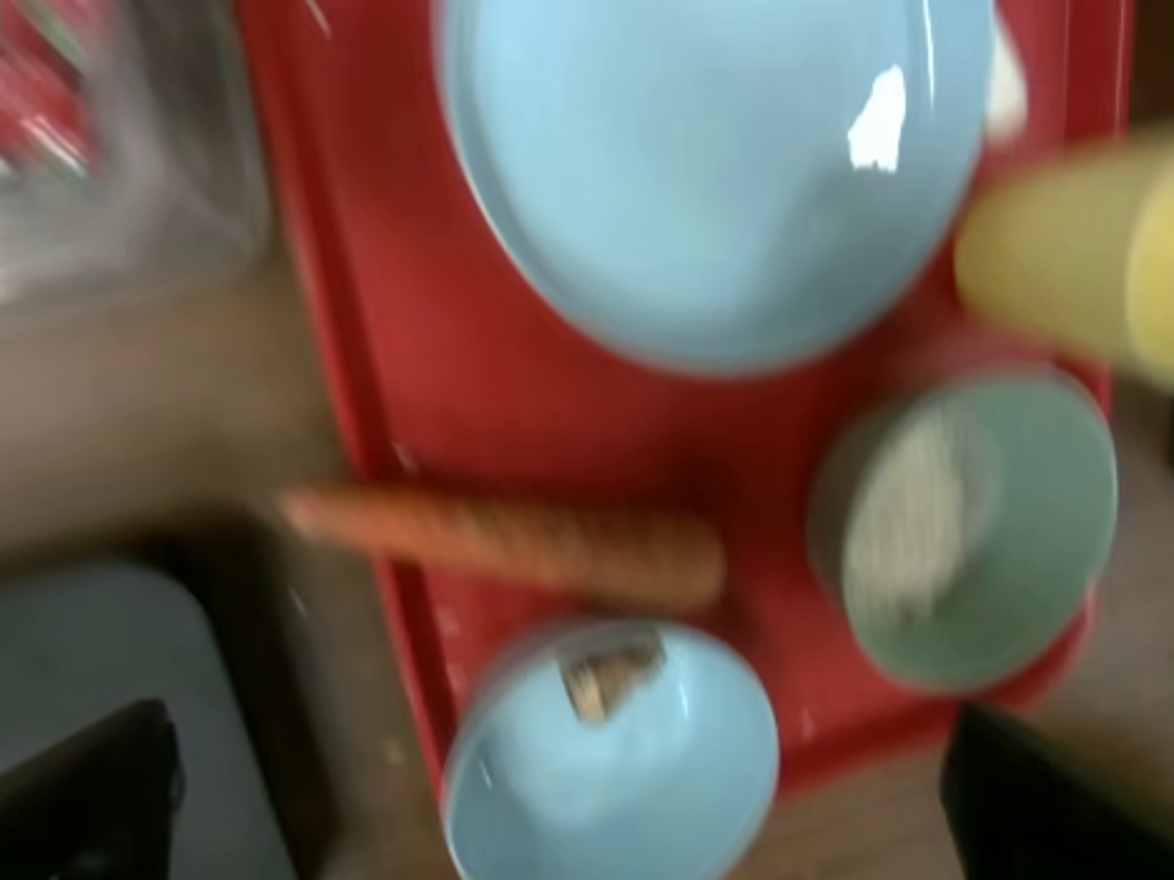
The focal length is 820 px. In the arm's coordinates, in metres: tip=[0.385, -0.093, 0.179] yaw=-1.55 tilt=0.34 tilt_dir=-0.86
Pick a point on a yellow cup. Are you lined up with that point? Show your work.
Yellow cup: at (1137, 254)
Where the gripper would land: (419, 423)
Error right in the picture ≈ 0.198 m
Error up in the picture ≈ 0.057 m
Picture right, in the arm's axes = (cos(yaw), sin(yaw)) = (cos(-1.55), sin(-1.55)) = (0.021, -1.000)
Picture up, in the arm's axes = (-sin(yaw), cos(yaw)) = (1.000, 0.021)
Move = error right × picture right + error up × picture up = 0.198 × (0.021, -1.000) + 0.057 × (1.000, 0.021) = (0.061, -0.197) m
Target = tip + move = (0.385, -0.093) + (0.061, -0.197) = (0.446, -0.290) m
Distance to move = √(0.061² + (-0.197)²) = 0.206 m
Lined up (within 0.02 m)? 0.206 ≥ 0.02, so no
